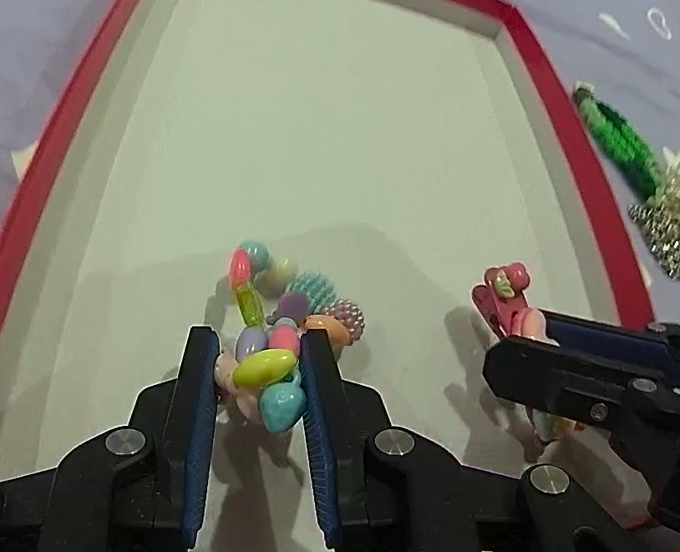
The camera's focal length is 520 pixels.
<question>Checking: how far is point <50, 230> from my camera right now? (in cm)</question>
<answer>Maybe 13 centimetres.</answer>
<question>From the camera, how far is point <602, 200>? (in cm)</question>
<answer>Depth: 21 centimetres.</answer>
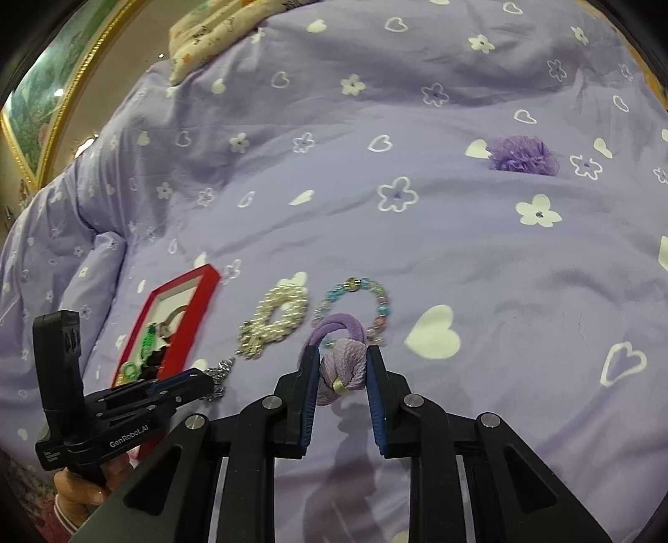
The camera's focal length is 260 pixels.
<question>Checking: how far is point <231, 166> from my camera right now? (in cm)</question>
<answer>Maybe 46 centimetres.</answer>
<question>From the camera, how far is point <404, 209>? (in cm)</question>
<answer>Depth: 24 centimetres.</answer>
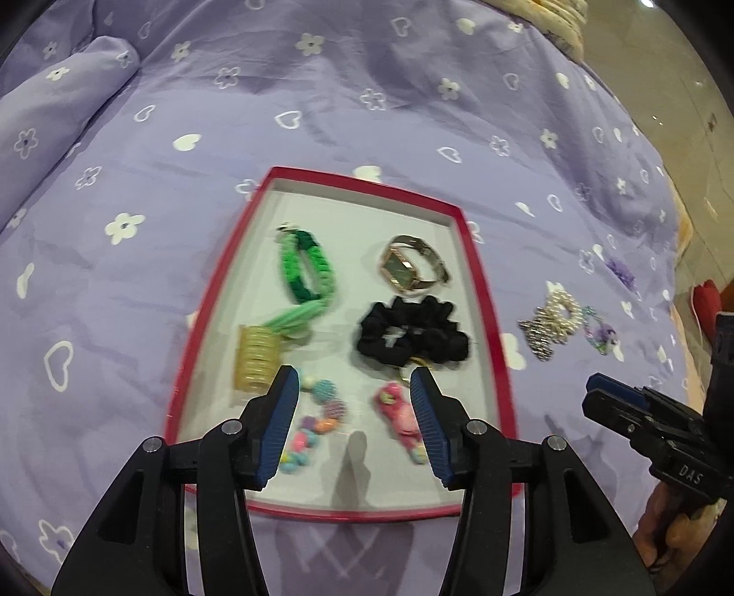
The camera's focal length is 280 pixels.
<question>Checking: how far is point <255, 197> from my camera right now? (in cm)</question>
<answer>Maybe 23 centimetres.</answer>
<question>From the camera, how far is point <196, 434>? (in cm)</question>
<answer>Depth: 14 centimetres.</answer>
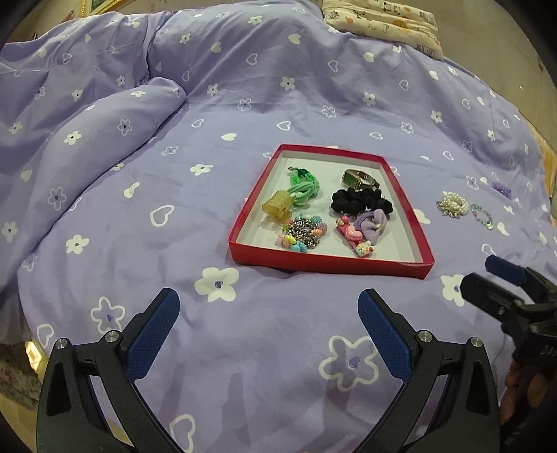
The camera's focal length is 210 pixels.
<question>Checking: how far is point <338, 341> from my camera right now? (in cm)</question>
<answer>Maybe 13 centimetres.</answer>
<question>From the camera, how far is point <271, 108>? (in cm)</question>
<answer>Depth: 53 centimetres.</answer>
